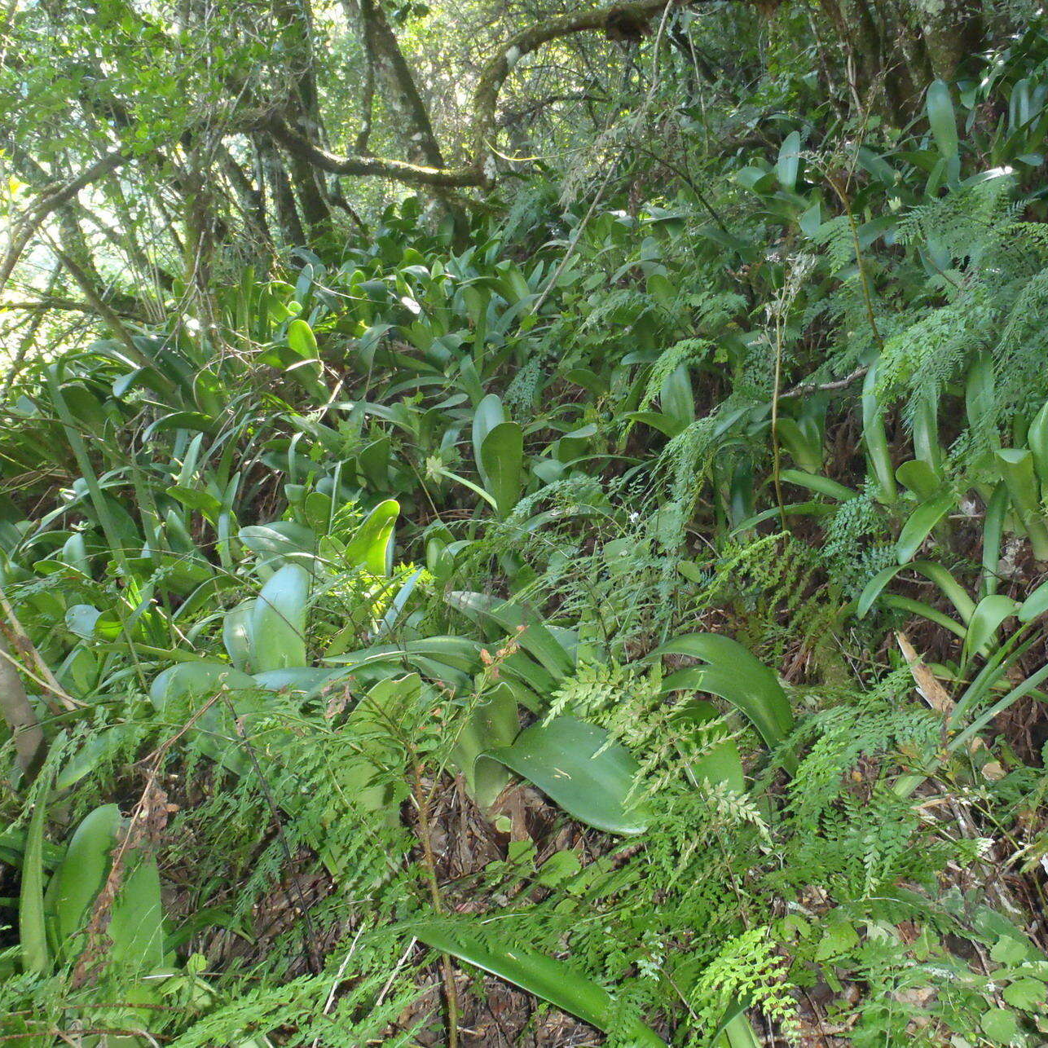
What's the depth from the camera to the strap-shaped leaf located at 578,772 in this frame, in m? 1.64
